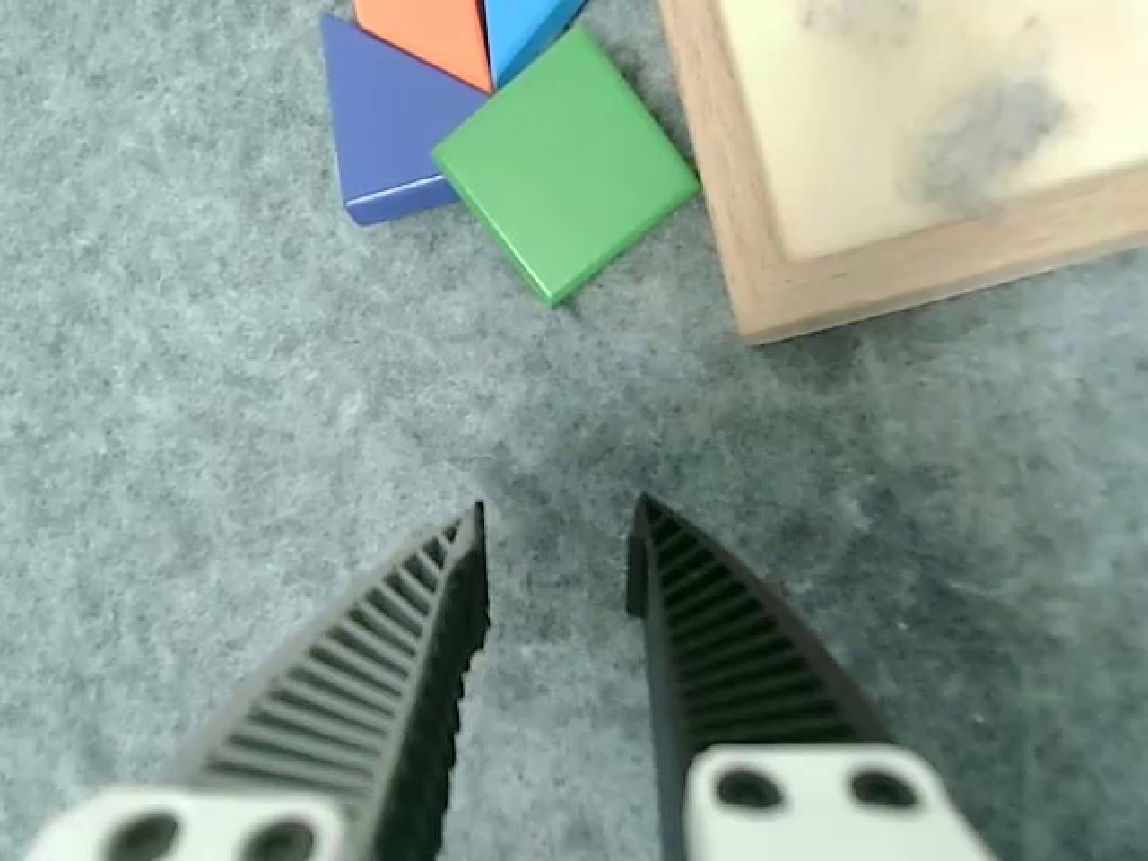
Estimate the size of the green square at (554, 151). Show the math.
Physical span ≈ 3.5 cm
Endpoints: (505, 90), (629, 245)
Span in the image = sqrt((629 - 505)^2 + (245 - 90)^2) = 198 px
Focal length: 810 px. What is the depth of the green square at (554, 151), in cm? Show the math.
Depth = focal length * physical span / span in the image = 810 * 3.5 / 198 = 14.3 cm
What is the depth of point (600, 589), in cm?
14.3
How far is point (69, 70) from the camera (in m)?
0.19
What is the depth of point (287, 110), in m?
0.17
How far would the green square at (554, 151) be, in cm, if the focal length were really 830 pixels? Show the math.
Depth = focal length * physical span / span in the image = 830 * 3.5 / 198 = 14.7 cm
